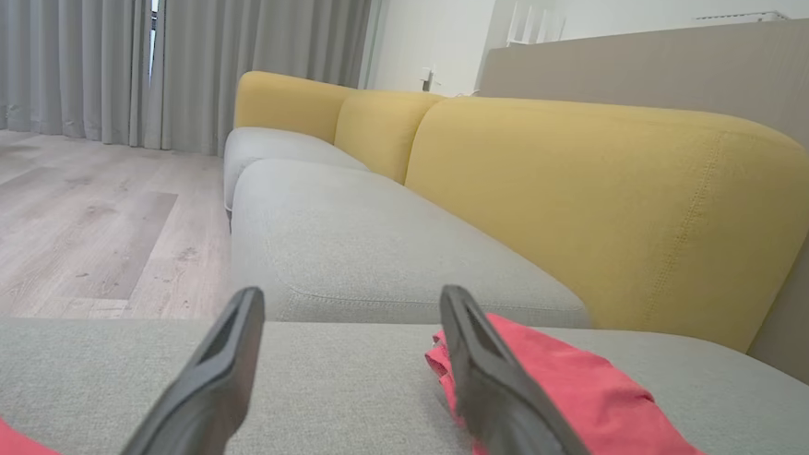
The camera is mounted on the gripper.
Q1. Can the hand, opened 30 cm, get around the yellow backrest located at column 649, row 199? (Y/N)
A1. N

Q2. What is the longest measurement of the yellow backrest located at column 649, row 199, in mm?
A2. It measures roughly 1102 mm.

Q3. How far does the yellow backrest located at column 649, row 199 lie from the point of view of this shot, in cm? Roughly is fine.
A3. Somewhere near 73 cm.

